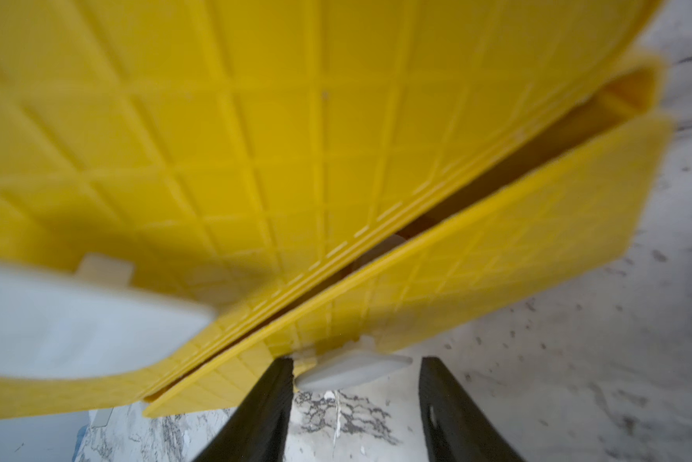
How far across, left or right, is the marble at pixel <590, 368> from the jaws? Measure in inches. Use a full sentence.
The lateral move that lines the hand up with the marble at pixel <590, 368> is 3.0 inches to the right.
